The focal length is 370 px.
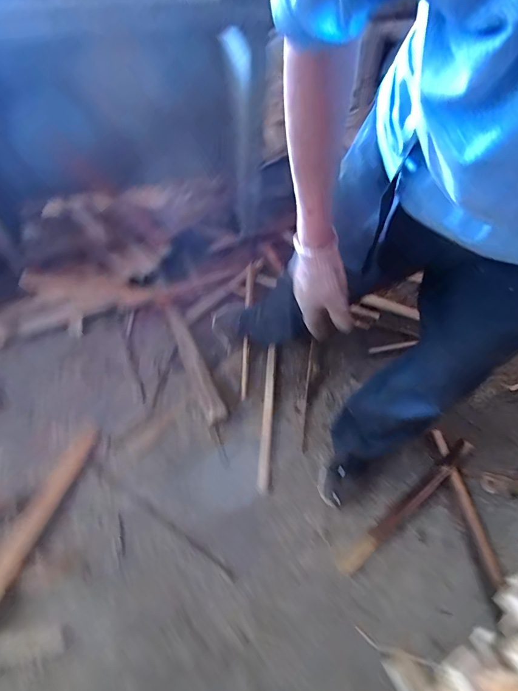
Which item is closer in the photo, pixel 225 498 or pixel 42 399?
pixel 225 498

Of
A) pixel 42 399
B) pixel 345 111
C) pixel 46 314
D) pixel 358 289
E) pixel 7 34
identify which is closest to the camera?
pixel 345 111

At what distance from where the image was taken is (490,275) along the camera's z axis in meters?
0.528

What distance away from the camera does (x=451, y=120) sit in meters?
0.241

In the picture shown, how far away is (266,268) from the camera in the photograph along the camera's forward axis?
1.442m

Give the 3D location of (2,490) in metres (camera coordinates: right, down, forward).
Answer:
(-0.623, 0.353, 0.903)

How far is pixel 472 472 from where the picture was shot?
3.348ft

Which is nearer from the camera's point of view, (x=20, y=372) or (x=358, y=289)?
(x=358, y=289)

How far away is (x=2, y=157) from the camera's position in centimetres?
111.8

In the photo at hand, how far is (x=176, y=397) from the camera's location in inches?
44.13

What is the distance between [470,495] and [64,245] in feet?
5.085

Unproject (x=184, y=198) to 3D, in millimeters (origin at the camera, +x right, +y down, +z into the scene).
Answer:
(-326, -640, 1659)

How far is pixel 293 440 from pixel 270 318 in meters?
0.361

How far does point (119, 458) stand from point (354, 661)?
28.04 inches

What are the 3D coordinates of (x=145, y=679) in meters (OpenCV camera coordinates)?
(-0.219, 0.641, 0.700)

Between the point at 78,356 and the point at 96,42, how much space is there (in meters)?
0.847

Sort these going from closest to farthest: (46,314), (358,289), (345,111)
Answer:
(345,111) → (358,289) → (46,314)

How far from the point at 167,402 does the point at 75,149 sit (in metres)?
0.872

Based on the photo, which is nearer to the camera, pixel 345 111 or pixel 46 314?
pixel 345 111

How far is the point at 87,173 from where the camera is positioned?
1331 mm

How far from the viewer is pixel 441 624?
0.824 meters

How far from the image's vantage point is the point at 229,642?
2.509 ft

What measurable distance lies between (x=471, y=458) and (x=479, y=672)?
0.643m
